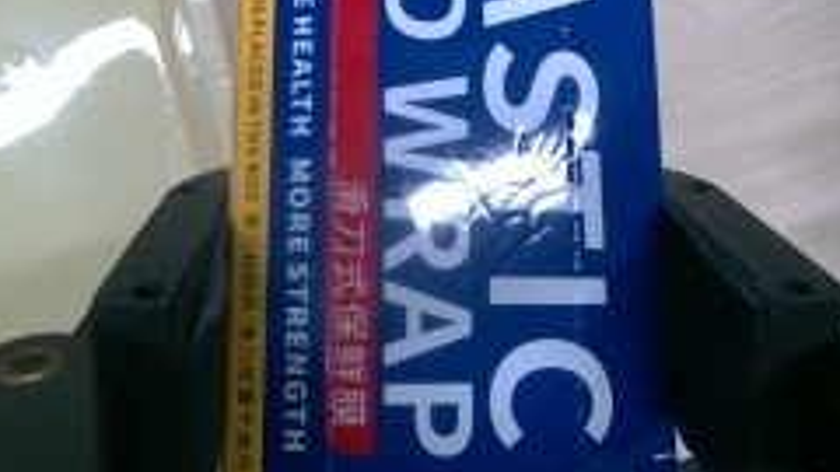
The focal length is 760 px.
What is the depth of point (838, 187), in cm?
44.9
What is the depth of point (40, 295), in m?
0.347
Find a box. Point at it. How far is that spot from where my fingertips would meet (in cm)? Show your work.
Where the fingertips would meet: pixel (429, 225), depth: about 11.4 cm
Box: pixel (449, 435), depth: about 8.3 cm
Forward = object depth - fingertip depth = 8.3 - 11.4 = -3.1 cm
Right of the fingertips: about 0.0 cm
Down from the fingertips: about 2.1 cm
Straight-line distance = sqrt(forward^2 + right^2 + down^2) = sqrt((-3.1)^2 + 0.0^2 + 2.1^2) = 3.7 cm
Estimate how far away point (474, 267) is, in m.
0.088
